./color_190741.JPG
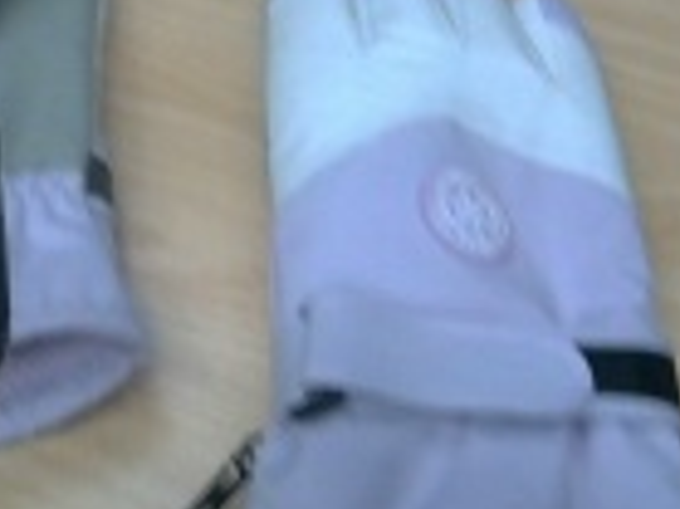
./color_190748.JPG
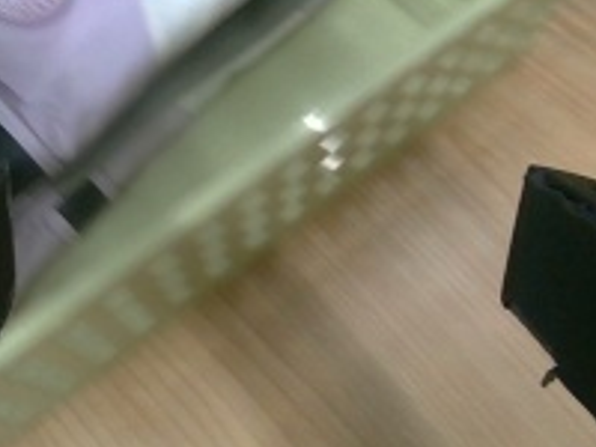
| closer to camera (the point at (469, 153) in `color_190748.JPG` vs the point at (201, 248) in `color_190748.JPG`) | The point at (201, 248) in `color_190748.JPG` |
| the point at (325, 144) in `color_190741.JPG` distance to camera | 30.0 cm |
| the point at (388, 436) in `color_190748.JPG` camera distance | 21.0 cm |
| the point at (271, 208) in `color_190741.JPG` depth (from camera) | 33.1 cm |
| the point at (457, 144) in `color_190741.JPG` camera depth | 29.7 cm |
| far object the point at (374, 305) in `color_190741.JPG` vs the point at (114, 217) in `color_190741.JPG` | The point at (114, 217) in `color_190741.JPG` |
